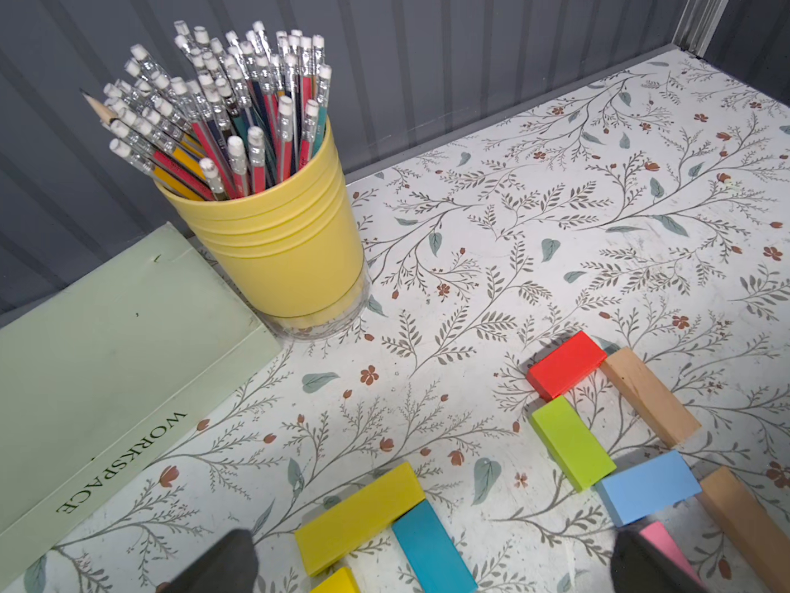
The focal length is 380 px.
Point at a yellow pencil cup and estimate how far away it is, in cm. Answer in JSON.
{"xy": [281, 238], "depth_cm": 24.3}
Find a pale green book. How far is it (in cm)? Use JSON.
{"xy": [27, 429], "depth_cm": 28.1}
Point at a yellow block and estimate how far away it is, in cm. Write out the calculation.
Pixel: (370, 511)
Endpoints: (346, 499), (370, 537)
Apparent size = √((370 - 346)² + (537 - 499)²) = 45 px
True size ≈ 2.9 cm
Depth = focal length × true size / apparent size = 380 × 2.9 / 45 = 24.5 cm
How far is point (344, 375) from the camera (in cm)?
33.2
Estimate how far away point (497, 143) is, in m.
0.48
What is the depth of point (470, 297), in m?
0.36
